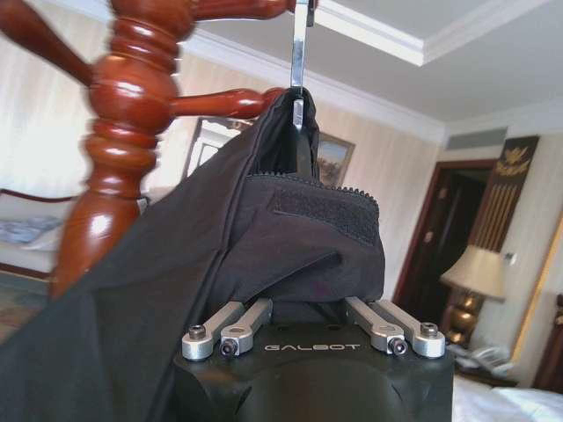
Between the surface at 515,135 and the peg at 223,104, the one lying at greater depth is the surface at 515,135.
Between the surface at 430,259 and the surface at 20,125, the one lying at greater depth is the surface at 430,259.
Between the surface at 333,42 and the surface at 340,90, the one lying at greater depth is the surface at 340,90.
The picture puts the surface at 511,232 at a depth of 260 cm.
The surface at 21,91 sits 293 cm from the camera.
